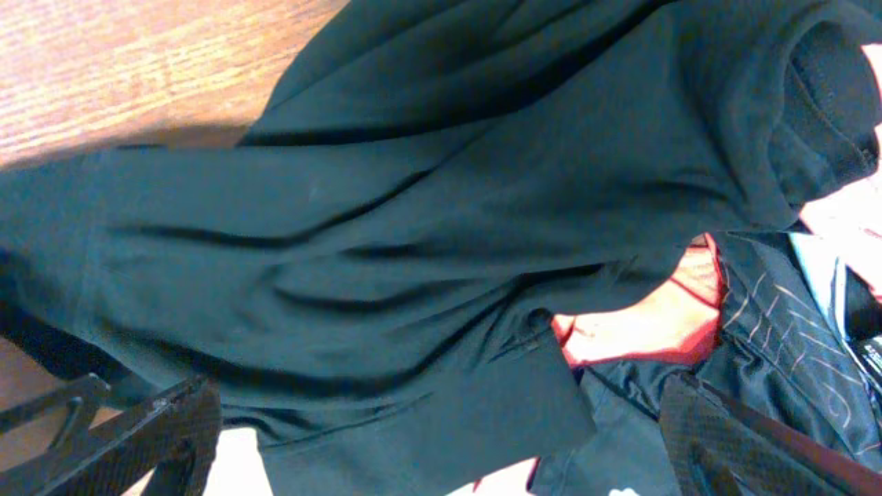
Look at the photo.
Prompt: Distance, please: fingertips to the dark cloth @ (500,146).
Response: 21.1 centimeters in a straight line.

